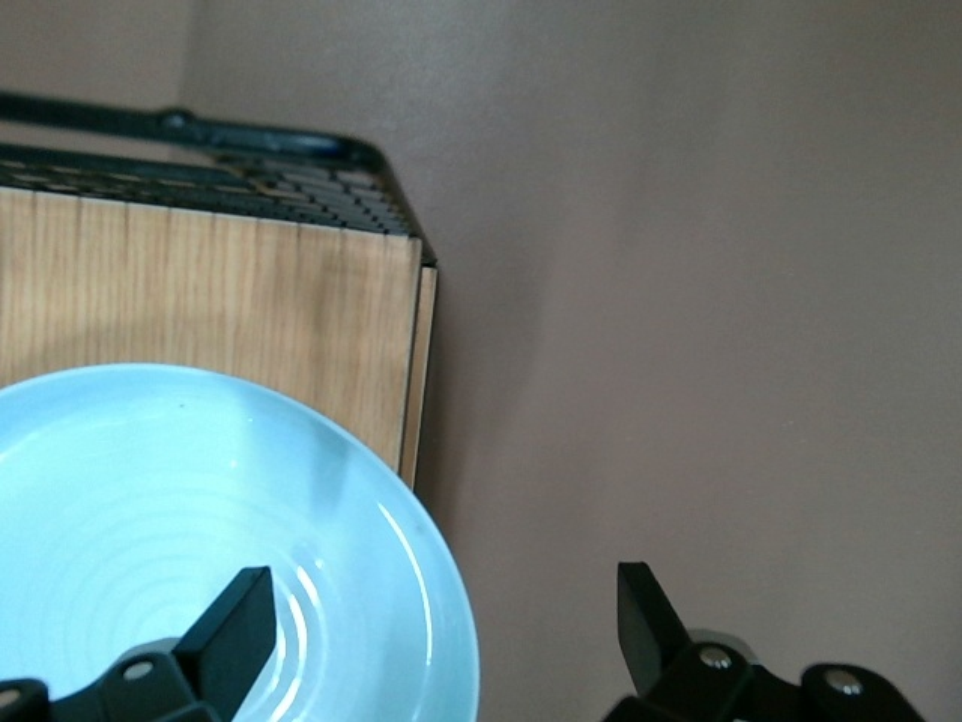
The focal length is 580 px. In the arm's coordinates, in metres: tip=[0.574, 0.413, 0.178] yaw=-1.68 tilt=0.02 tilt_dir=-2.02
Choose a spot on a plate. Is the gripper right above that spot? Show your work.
Plate: at (155, 480)
Where the gripper would land: (446, 571)
Gap right in the picture ≈ -0.086 m
Gap up in the picture ≈ 0.026 m
Picture right, in the arm's axes = (cos(yaw), sin(yaw)) = (cos(-1.68), sin(-1.68)) = (-0.109, -0.994)
Picture up, in the arm's axes = (-sin(yaw), cos(yaw)) = (0.994, -0.109)
Move = gap right × picture right + gap up × picture up = -0.086 × (-0.109, -0.994) + 0.026 × (0.994, -0.109) = (0.035, 0.083) m
New position = tip + move = (0.574, 0.413) + (0.035, 0.083) = (0.609, 0.496) m
Distance to move = √(0.035² + 0.083²) = 0.090 m
Lined up (within 0.02 m)? 0.090 ≥ 0.02, so no
